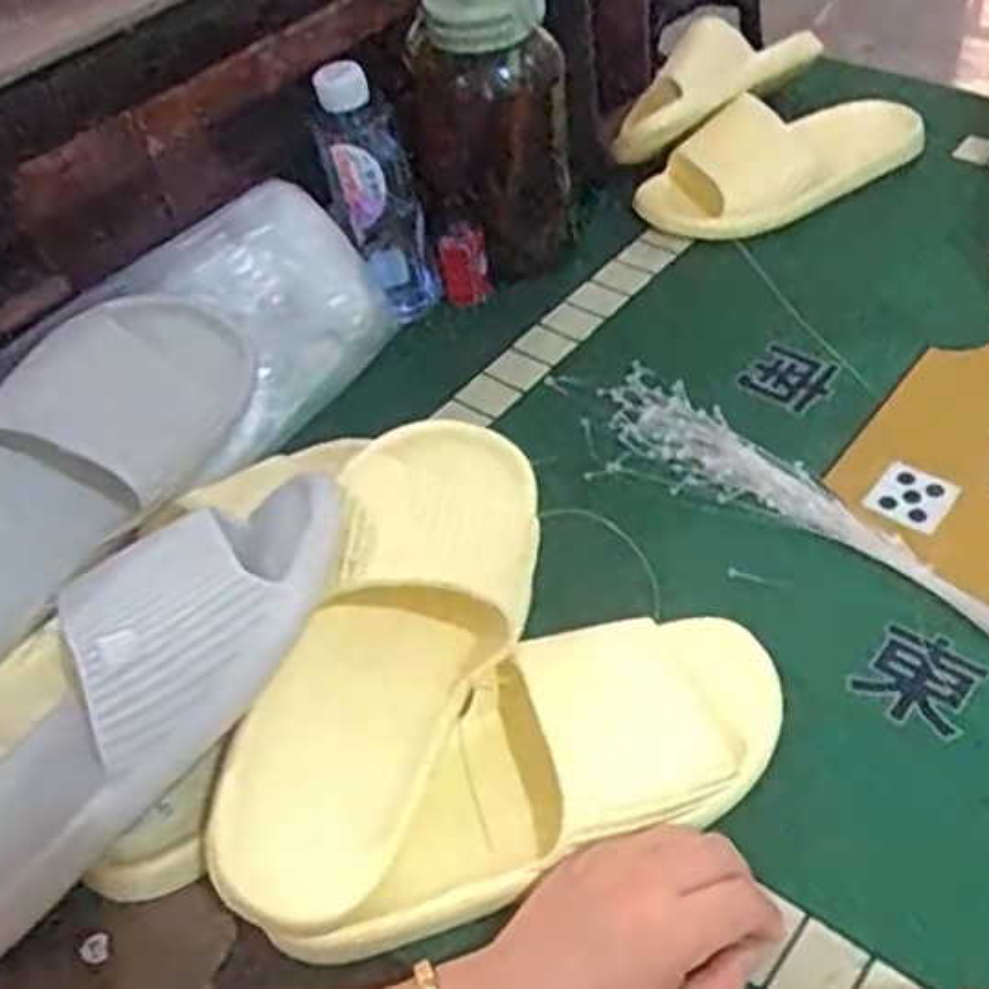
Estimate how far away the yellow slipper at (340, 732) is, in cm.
51.5
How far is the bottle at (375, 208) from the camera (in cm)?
78.0
